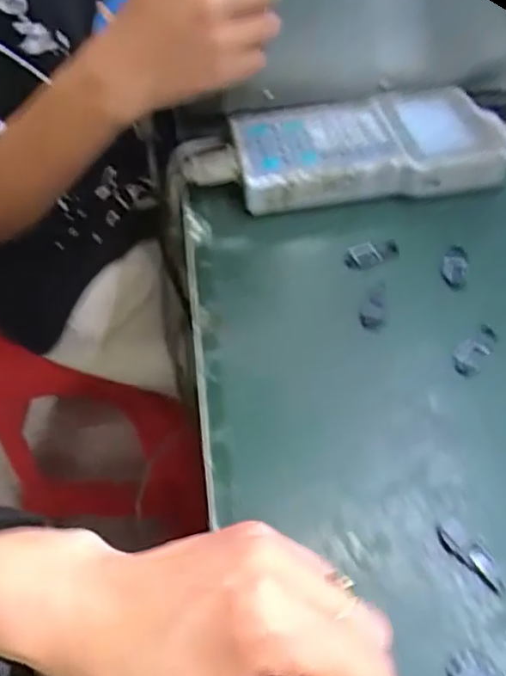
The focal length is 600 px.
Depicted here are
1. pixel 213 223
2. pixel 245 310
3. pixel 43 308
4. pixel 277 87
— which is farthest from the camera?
pixel 43 308

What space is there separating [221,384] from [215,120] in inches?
10.68

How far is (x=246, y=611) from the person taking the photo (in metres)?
0.187

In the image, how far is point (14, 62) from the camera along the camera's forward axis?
52.5cm

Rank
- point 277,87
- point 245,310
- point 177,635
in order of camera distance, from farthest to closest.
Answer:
point 277,87
point 245,310
point 177,635

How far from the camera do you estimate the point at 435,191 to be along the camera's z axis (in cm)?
45.7

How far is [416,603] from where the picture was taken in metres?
0.268

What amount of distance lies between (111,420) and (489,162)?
94.9 centimetres

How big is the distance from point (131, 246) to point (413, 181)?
0.349 meters

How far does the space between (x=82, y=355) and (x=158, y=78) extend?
355mm

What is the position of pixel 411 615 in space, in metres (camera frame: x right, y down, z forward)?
(0.071, 0.124, 0.265)

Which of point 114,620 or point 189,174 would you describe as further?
point 189,174

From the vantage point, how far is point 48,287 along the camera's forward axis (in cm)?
60.5

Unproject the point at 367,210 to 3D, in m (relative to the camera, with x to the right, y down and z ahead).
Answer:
(0.087, -0.097, 0.460)

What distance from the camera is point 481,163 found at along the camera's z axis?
46.0 cm

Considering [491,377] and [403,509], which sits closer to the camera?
[403,509]

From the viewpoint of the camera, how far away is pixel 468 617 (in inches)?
10.47

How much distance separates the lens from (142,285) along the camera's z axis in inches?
26.39

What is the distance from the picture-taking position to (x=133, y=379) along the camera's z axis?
699 millimetres

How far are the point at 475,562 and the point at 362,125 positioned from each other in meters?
0.344

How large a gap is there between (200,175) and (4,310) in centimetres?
27.6

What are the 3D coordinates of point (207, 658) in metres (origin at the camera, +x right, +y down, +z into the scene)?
(-0.014, 0.102, 0.188)

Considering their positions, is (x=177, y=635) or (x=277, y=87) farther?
(x=277, y=87)
